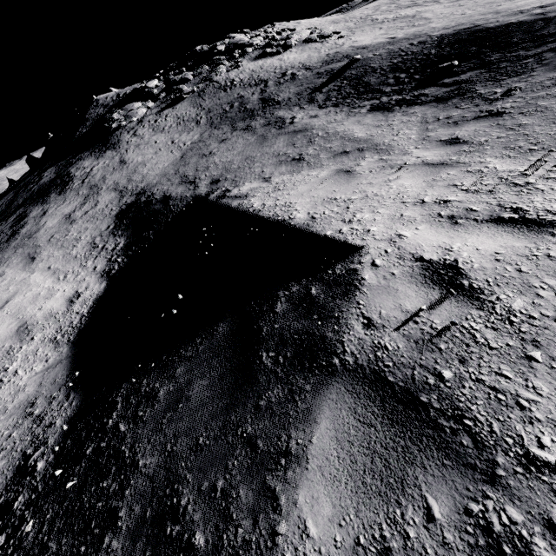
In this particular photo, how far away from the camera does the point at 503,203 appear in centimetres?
294

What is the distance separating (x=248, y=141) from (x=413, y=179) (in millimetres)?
8066

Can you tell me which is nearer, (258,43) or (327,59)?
(327,59)

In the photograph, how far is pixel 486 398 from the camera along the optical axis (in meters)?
1.58

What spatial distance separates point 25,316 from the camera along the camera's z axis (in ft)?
22.4

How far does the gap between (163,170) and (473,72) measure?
11101 mm

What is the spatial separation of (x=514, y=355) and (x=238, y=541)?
1962 mm

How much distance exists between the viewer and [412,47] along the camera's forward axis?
37.3ft

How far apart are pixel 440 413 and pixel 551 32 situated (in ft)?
36.3

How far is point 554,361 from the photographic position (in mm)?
1610

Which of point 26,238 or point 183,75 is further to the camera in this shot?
point 183,75

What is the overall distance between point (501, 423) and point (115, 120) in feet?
80.0

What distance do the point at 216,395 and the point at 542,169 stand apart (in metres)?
4.54

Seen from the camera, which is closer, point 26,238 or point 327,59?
point 26,238

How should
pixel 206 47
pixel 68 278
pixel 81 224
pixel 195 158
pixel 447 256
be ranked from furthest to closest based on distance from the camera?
1. pixel 206 47
2. pixel 195 158
3. pixel 81 224
4. pixel 68 278
5. pixel 447 256

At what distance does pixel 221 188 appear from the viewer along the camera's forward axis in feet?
26.6

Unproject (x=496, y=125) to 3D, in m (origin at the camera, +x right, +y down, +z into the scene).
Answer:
(3.83, -2.68, 4.88)

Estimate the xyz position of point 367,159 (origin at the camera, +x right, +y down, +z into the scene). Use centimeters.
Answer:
(190, -251, 589)

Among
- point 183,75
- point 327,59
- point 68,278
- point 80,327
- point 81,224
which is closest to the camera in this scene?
point 80,327

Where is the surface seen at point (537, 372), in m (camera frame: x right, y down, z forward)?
(1.49, 0.54, 1.60)

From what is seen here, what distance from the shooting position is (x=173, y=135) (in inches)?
579

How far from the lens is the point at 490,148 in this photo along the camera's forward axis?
4.34 metres

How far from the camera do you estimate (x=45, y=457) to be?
340cm
